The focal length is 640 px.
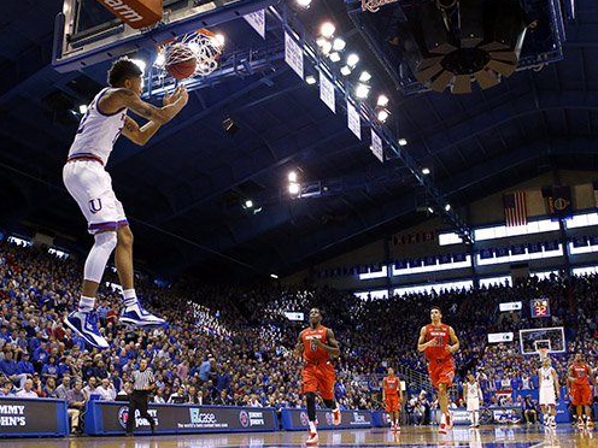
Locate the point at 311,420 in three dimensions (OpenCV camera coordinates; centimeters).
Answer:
(18, 283, 913)

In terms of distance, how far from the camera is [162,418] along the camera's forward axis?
14483 millimetres

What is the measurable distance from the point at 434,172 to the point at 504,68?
77.3 feet

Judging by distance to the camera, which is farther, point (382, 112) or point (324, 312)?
point (324, 312)

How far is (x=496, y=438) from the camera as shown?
9113 mm

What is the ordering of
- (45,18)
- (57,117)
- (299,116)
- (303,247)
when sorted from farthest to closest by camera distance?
(303,247) → (299,116) → (57,117) → (45,18)

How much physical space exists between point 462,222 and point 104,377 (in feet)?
101

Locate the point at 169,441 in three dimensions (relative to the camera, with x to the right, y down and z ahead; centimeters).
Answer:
(-193, 326, 963)

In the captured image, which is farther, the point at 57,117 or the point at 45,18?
the point at 57,117

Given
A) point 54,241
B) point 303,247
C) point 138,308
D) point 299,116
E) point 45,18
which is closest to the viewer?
point 138,308

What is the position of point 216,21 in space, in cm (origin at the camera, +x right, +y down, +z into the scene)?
(-106, -261, 822)

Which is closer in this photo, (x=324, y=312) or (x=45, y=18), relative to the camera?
(x=45, y=18)

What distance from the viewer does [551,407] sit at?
1602cm

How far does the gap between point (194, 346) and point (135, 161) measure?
8.50 meters

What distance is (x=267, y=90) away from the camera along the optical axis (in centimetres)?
2474

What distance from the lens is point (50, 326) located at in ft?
57.0

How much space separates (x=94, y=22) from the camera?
26.2 ft

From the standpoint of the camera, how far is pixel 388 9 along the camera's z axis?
20411 millimetres

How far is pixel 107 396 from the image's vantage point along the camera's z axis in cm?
1506

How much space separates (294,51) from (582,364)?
1210 centimetres

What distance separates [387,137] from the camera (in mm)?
27766

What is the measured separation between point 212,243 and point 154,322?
3275 cm

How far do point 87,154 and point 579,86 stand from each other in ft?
99.8
